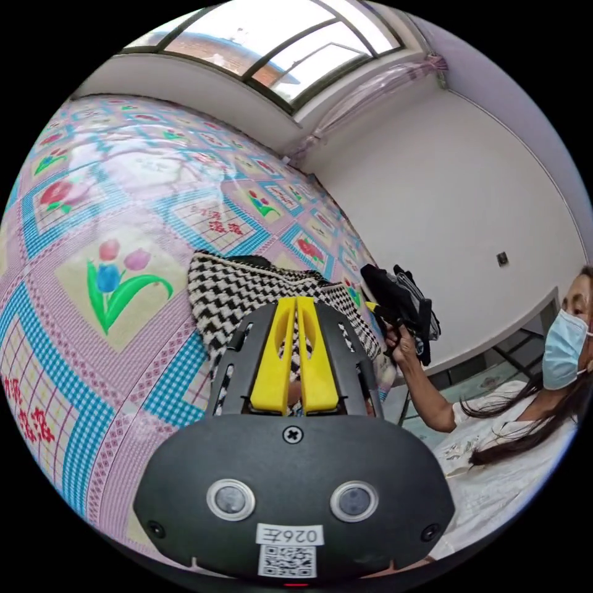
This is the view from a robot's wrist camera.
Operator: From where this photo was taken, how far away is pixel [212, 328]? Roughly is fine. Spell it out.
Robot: twenty-two centimetres
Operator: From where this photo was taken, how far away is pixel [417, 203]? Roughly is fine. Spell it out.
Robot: one hundred two centimetres
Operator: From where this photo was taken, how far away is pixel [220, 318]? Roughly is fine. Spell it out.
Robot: twenty-three centimetres
